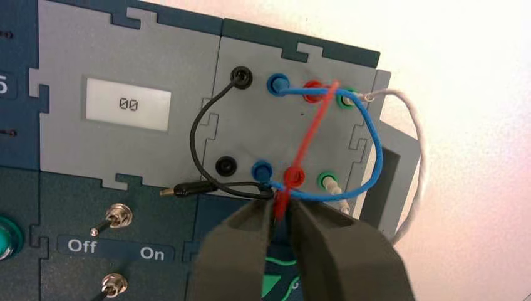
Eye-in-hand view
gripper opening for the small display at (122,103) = 0.025 m
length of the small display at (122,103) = 0.049 m
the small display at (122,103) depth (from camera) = 0.161 m
